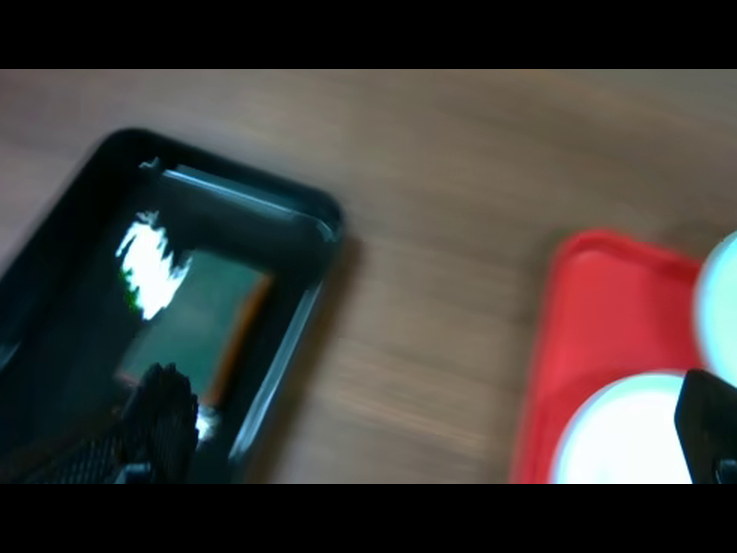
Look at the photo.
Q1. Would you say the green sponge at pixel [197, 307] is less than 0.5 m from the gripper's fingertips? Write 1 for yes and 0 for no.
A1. 1

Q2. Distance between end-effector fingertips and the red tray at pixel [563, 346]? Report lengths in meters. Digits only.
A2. 0.310

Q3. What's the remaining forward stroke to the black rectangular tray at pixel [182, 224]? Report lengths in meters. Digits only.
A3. 0.263

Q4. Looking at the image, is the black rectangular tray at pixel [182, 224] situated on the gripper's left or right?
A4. left

